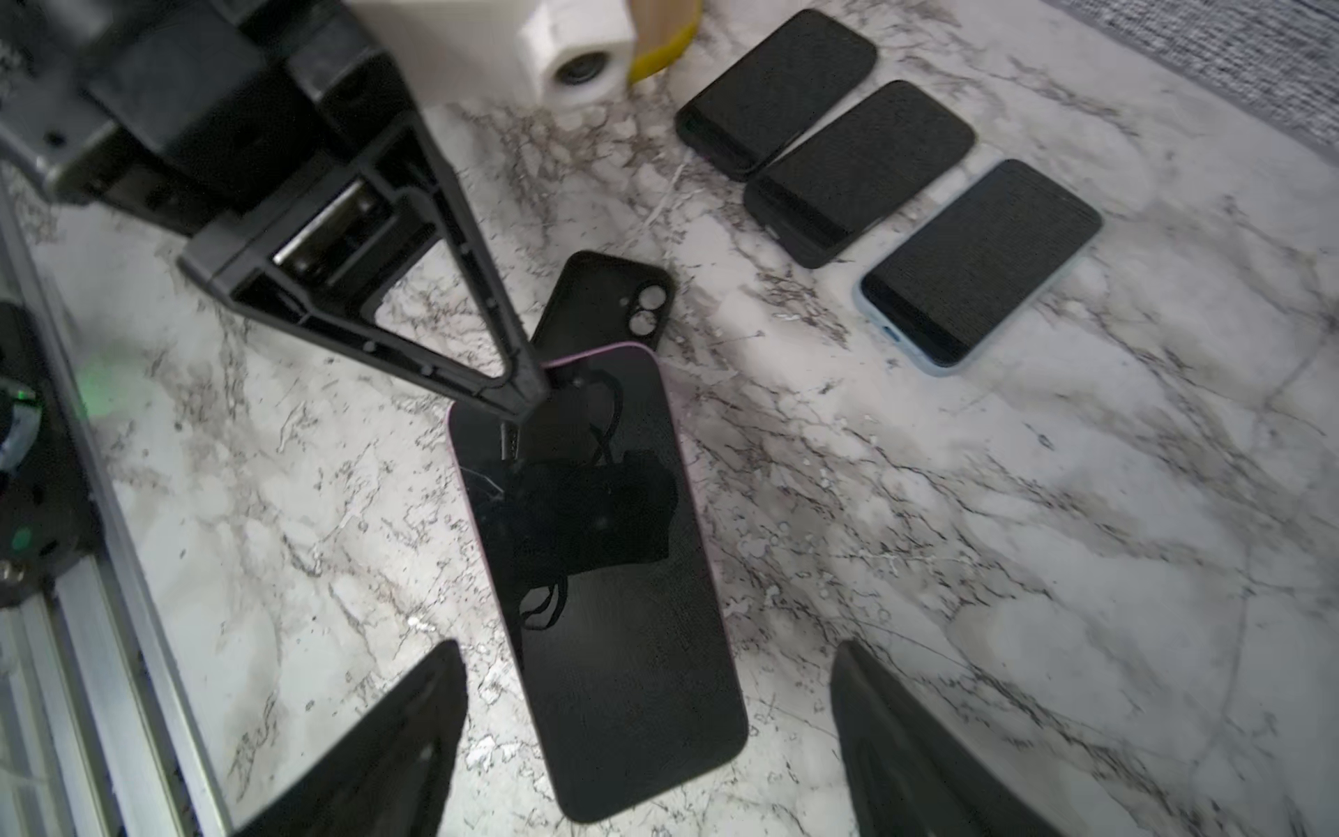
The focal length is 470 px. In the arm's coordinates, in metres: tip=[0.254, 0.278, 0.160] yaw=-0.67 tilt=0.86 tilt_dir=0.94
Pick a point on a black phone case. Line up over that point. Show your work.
Black phone case: at (602, 304)
Spot straight below the gripper: (657, 644)
Error right in the image ≈ -0.034 m
Error up in the image ≈ 0.177 m
Image right, in the arm's axes = (cos(yaw), sin(yaw)) = (cos(-0.67), sin(-0.67)) = (0.784, -0.621)
Image up, in the arm's axes = (-sin(yaw), cos(yaw)) = (0.621, 0.784)
Move = error right × image right + error up × image up = -0.034 × (0.784, -0.621) + 0.177 × (0.621, 0.784) = (0.083, 0.160) m
Target = tip + move = (0.254, 0.278) + (0.083, 0.160) = (0.337, 0.438) m
Length of the move = √(0.083² + 0.160²) = 0.180 m
Lined up to begin with (within 0.02 m)? 0.180 ≥ 0.02, so no
